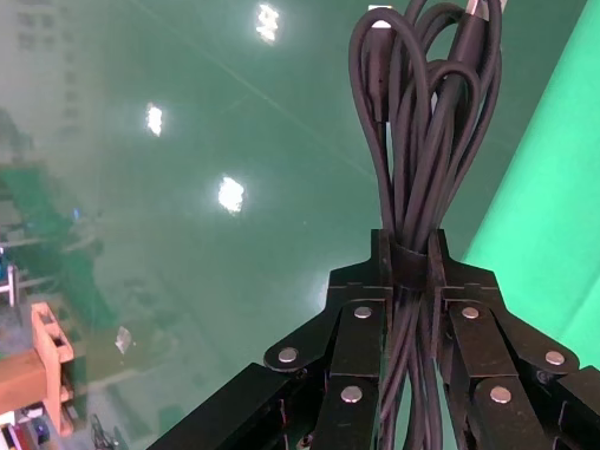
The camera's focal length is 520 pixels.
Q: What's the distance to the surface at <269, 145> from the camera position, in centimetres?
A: 71.5 cm
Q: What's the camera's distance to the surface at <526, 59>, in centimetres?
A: 41.4 cm
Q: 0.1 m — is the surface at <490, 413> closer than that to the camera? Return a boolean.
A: true
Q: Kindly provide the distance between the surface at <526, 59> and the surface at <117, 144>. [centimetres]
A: 87.5 cm
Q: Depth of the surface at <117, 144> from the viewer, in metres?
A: 1.096 m
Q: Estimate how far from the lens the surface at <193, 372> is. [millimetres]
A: 1057 mm
